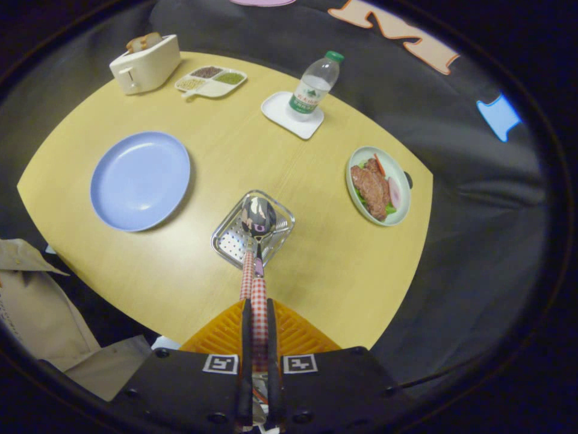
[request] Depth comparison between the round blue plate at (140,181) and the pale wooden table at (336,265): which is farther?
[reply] pale wooden table
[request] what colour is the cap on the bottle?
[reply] the bottle cap is green.
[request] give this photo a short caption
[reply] gripper above a table set with food and dishes
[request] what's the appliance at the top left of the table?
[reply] it's a white toaster with bread in it.
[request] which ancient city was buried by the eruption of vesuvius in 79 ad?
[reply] pompeii
